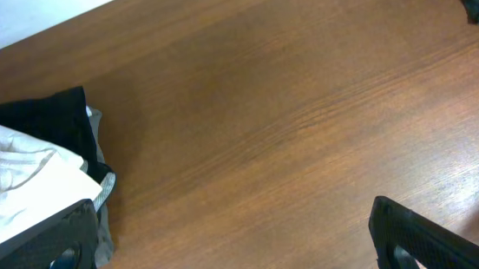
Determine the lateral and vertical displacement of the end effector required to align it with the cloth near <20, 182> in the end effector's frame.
left: 0.282 meters; down: 0.170 meters
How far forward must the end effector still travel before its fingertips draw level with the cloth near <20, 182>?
0.216 meters
